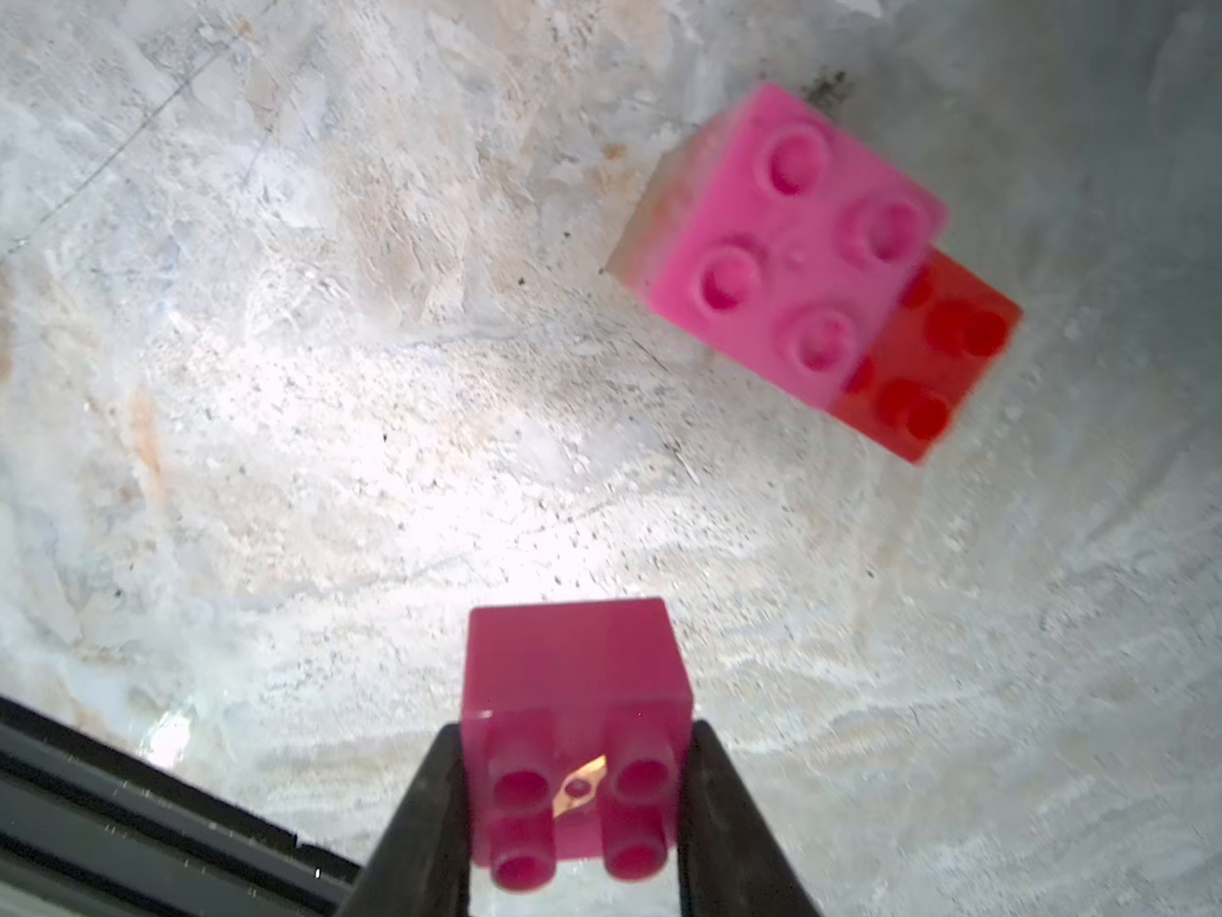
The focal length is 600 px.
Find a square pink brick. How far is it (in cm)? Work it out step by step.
Location: (577, 693)
Opposite edges: (463, 750), (689, 740)
Apparent size = sqrt((689 - 463)^2 + (750 - 740)^2) = 226 px
Real size: about 3.1 cm
Depth = focal length * real size / apparent size = 600 * 3.1 / 226 = 8.2 cm
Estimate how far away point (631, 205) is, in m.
0.152
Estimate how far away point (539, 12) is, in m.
0.141
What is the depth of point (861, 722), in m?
0.196
